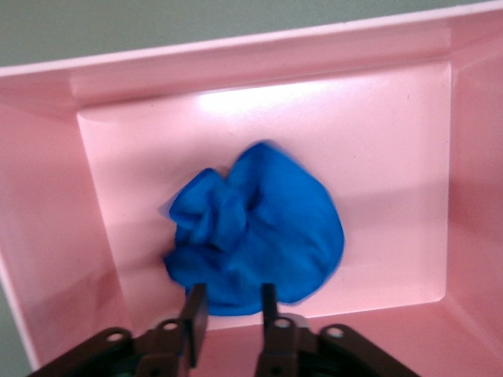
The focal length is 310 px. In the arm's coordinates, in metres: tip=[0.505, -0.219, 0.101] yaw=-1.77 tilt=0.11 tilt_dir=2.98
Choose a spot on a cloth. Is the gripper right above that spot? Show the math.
Cloth: at (262, 224)
Where the gripper would land: (238, 245)
Offset right in the picture: about 0.019 m
Offset up in the picture: about 0.015 m
Picture right, in the arm's axes = (cos(yaw), sin(yaw)) = (cos(-1.77), sin(-1.77)) = (-0.198, -0.980)
Picture up, in the arm's axes = (-sin(yaw), cos(yaw)) = (0.980, -0.198)
Move = offset right * picture right + offset up * picture up = 0.019 * (-0.198, -0.980) + 0.015 * (0.980, -0.198) = (0.011, -0.022) m
New position = tip + move = (0.505, -0.219) + (0.011, -0.022) = (0.516, -0.241) m
Distance to move = sqrt(0.011^2 + (-0.022)^2) = 0.025 m
Lined up (within 0.02 m)? 0.025 >= 0.02, so no
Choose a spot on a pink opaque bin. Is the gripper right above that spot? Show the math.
Pink opaque bin: at (387, 105)
Where the gripper would land: (238, 245)
Offset right in the picture: about 0.121 m
Offset up in the picture: about 0.105 m
Picture right, in the arm's axes = (cos(yaw), sin(yaw)) = (cos(-1.77), sin(-1.77)) = (-0.198, -0.980)
Picture up, in the arm's axes = (-sin(yaw), cos(yaw)) = (0.980, -0.198)
Move = offset right * picture right + offset up * picture up = 0.121 * (-0.198, -0.980) + 0.105 * (0.980, -0.198) = (0.079, -0.139) m
New position = tip + move = (0.505, -0.219) + (0.079, -0.139) = (0.584, -0.358) m
Distance to move = sqrt(0.079^2 + (-0.139)^2) = 0.160 m
Lined up (within 0.02 m)? 0.160 >= 0.02, so no
